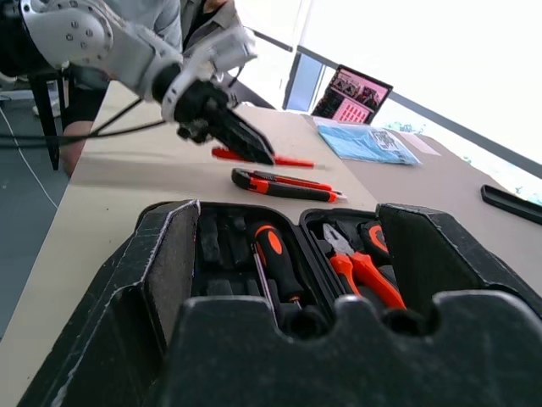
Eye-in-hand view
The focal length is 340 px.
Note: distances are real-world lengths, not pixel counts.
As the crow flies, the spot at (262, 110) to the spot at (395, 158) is 29 centimetres.
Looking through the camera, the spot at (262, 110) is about 73 centimetres away.
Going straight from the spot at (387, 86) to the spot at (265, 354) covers 103 centimetres.
